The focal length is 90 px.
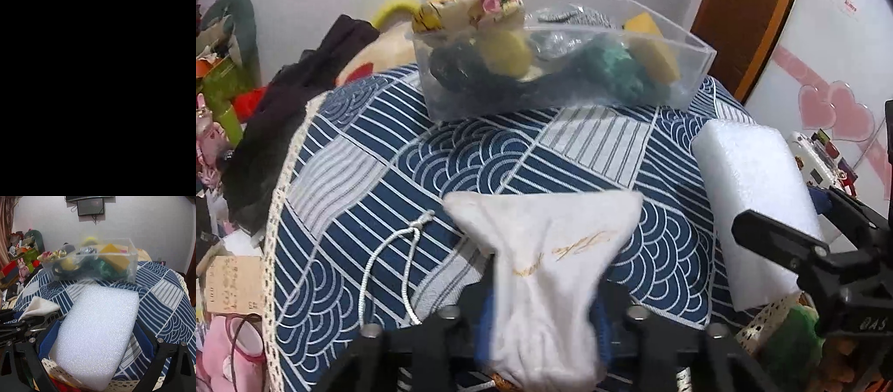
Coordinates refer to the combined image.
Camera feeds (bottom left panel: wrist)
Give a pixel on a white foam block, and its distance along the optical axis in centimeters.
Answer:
(98,329), 9.3 centimeters

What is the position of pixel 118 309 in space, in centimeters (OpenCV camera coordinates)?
(2.4, 1.8, 10.4)

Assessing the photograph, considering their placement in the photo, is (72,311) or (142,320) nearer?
(72,311)

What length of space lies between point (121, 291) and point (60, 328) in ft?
0.29

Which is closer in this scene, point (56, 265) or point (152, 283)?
point (152, 283)

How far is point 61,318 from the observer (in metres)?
0.17

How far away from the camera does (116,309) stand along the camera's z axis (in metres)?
0.10

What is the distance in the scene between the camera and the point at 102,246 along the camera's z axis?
1.006 feet

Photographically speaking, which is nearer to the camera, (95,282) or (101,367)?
(101,367)

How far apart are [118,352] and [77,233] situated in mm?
1629

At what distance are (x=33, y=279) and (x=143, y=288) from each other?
1.285 feet

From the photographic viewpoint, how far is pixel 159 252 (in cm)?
131.5

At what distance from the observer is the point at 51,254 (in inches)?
7.59

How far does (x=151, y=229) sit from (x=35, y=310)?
5.722ft

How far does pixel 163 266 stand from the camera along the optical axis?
0.24 metres

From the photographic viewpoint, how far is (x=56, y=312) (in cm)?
18.7

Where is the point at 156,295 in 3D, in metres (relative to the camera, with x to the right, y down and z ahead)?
(0.127, 0.001, 0.174)

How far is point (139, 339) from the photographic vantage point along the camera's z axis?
86 mm
